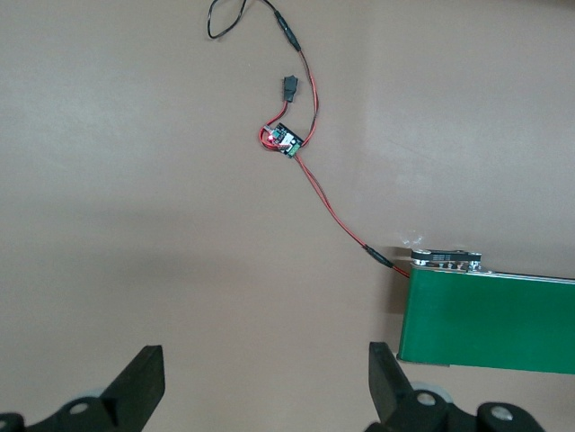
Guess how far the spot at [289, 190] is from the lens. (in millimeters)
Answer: 573 mm
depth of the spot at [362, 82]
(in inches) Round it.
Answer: 22 in
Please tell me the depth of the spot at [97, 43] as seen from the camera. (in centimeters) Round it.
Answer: 54 cm
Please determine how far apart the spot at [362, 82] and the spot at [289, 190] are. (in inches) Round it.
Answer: 8 in
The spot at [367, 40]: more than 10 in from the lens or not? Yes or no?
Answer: Yes
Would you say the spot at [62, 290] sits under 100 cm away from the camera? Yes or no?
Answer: Yes
